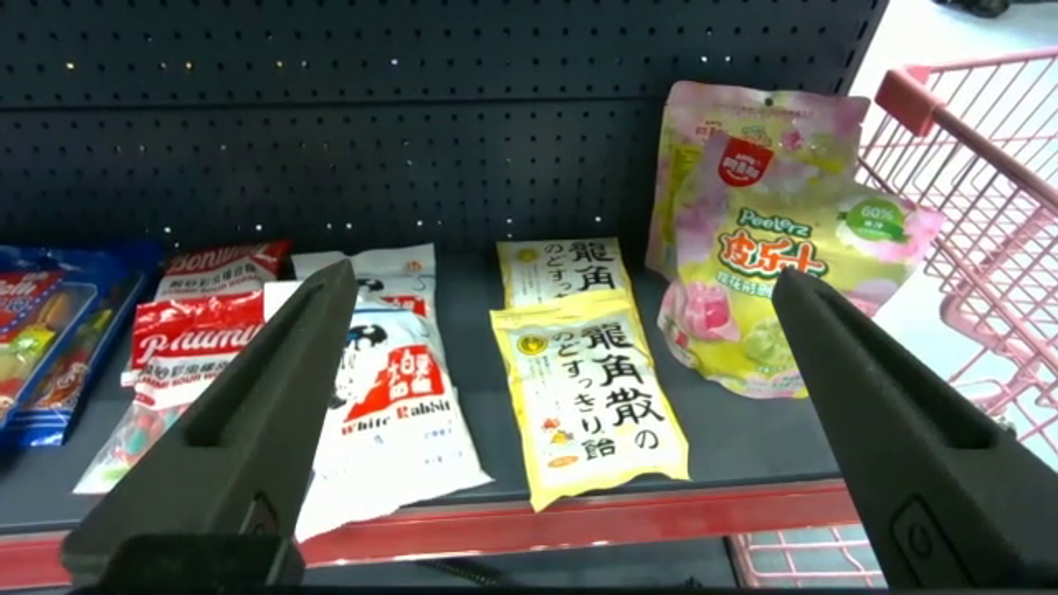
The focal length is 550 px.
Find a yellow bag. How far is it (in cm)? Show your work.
Location: (592, 412)
Opposite edges: (514, 411), (657, 380)
Size in the image = √((657 − 514)² + (411 − 380)²) = 146 px
True size ≈ 10.4 cm
Depth = focal length × true size ÷ size in the image = 550 × 10.4 ÷ 146 = 39.2 cm
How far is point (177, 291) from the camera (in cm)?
44.7
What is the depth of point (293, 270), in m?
0.482
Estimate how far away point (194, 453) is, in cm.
7.6
